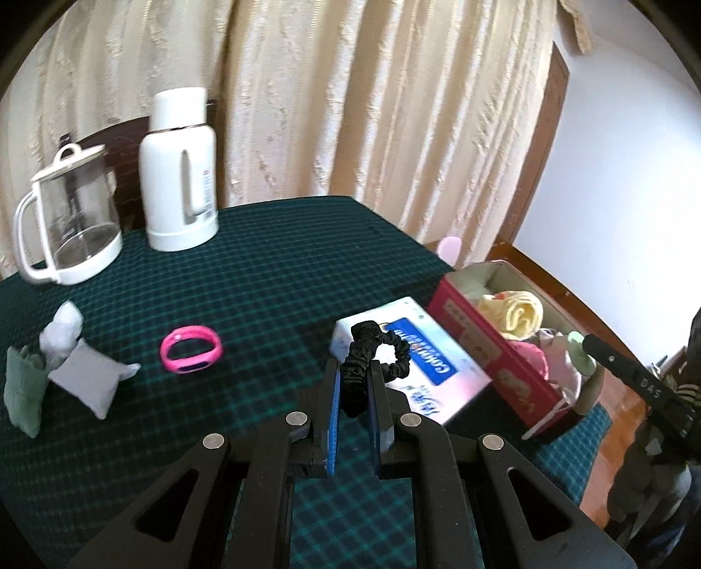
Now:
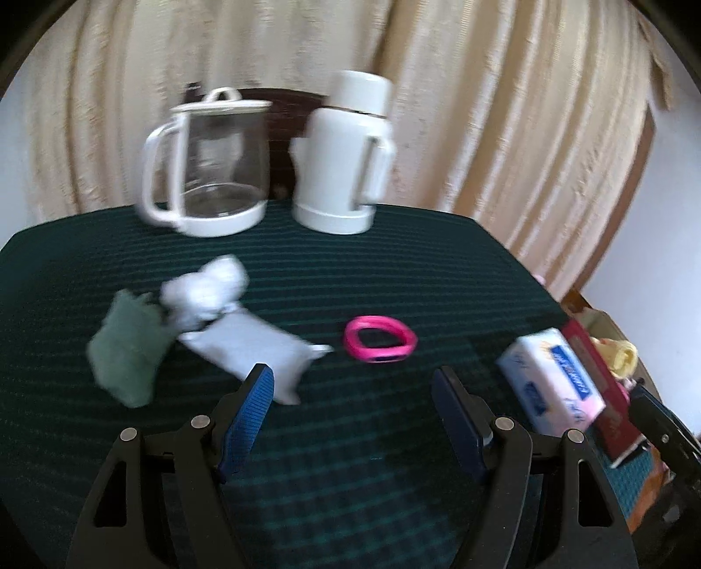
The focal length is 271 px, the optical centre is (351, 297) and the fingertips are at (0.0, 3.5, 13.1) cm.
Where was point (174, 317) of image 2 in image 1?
[48, 360]
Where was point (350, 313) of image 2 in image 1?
[172, 328]
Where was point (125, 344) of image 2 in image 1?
[17, 390]
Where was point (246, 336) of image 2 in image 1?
[81, 368]
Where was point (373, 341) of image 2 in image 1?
[187, 351]
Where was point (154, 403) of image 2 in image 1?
[43, 432]
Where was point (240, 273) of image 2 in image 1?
[76, 315]
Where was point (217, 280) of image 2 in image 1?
[62, 324]
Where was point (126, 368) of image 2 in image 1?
[20, 408]
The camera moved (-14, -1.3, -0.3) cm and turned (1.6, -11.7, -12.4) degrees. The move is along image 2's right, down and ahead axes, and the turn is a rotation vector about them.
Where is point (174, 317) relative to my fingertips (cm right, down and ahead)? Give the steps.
Same point in image 1: (48, 360)
Lens distortion: too large to triangulate
Depth by eye ≈ 20.2 cm
Right of the camera ≈ -15.6 cm
Down from the camera ≈ 1.8 cm
From the fingertips = (right, down, depth) − fingertips = (-15.6, 1.8, 20.2) − (0.0, 3.5, 13.1) = (-15.6, -1.7, 7.1) cm
Between the fingers? no
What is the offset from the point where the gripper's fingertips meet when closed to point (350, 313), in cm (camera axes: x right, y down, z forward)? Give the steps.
Same point in image 1: (172, 328)
Lens distortion: too large to triangulate
Depth by eye ≈ 27.8 cm
Right of the camera = (x − centre x) × depth ÷ focal length = (350 − 351) × 27.8 ÷ 271 = -0.1 cm
Down from the camera = (y − centre y) × depth ÷ focal length = (313 − 297) × 27.8 ÷ 271 = 1.6 cm
From the fingertips = (right, down, depth) − fingertips = (-0.1, 1.6, 27.8) − (0.0, 3.5, 13.1) = (-0.1, -1.9, 14.7) cm
Between the fingers? no
